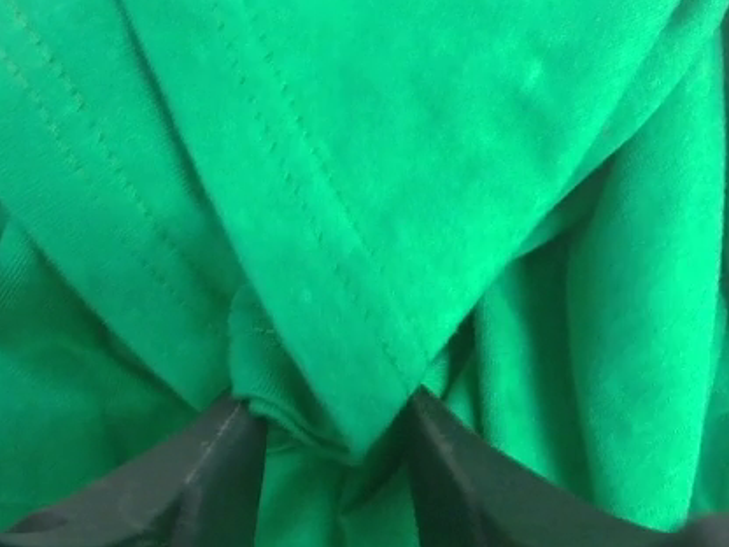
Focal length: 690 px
Tell me the distance from the viewpoint to the point at (421,200).
Answer:
Depth: 12.2 cm.
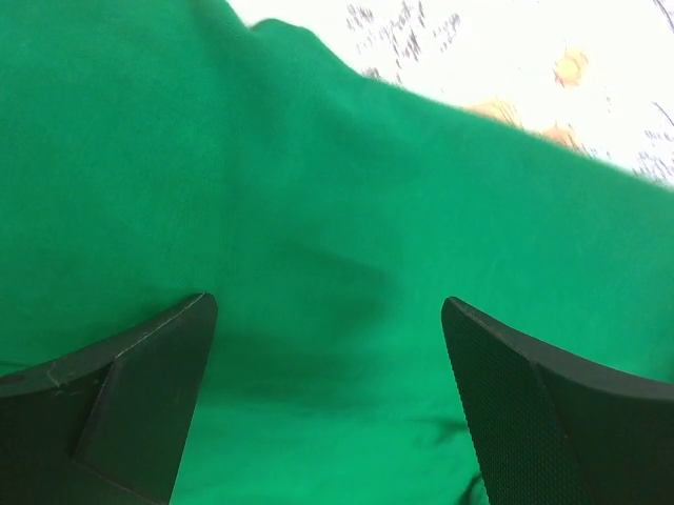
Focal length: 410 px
Tell me the distance from the viewpoint to the point at (514,384).
Answer:
Depth: 9.1 cm.
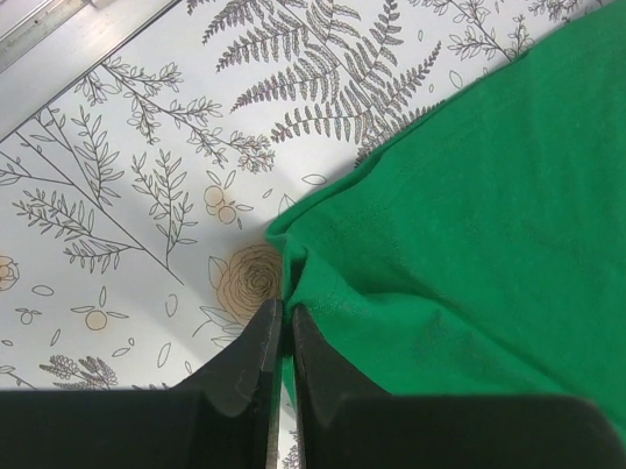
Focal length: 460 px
Tell me the distance from the viewpoint to the point at (193,105).
Answer:
Depth: 20.0 cm.
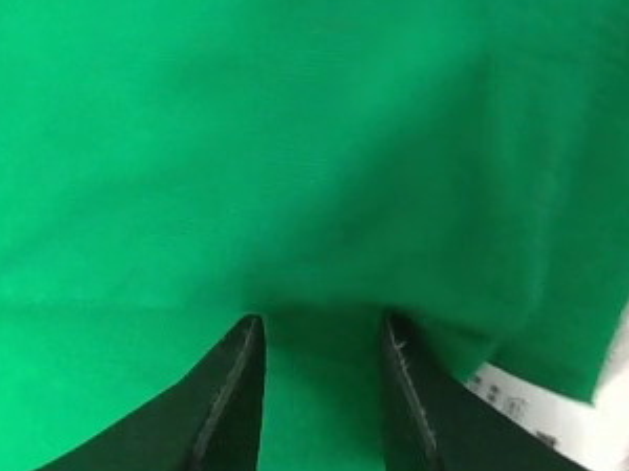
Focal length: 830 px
Tell me the distance from the viewpoint to the point at (152,197).
Answer:
Depth: 14.7 cm.
